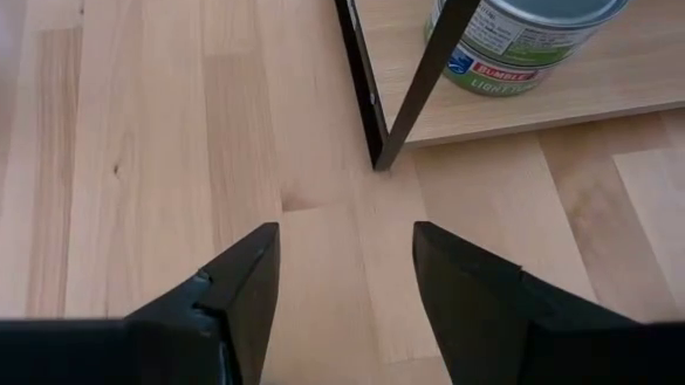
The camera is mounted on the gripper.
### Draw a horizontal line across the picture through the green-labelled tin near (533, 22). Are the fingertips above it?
no

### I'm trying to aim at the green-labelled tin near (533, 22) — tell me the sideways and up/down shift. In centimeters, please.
9.4 centimetres to the right; 5.9 centimetres up

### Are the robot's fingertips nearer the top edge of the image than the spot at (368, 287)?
yes

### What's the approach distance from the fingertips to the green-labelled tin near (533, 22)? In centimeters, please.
9.4 centimetres

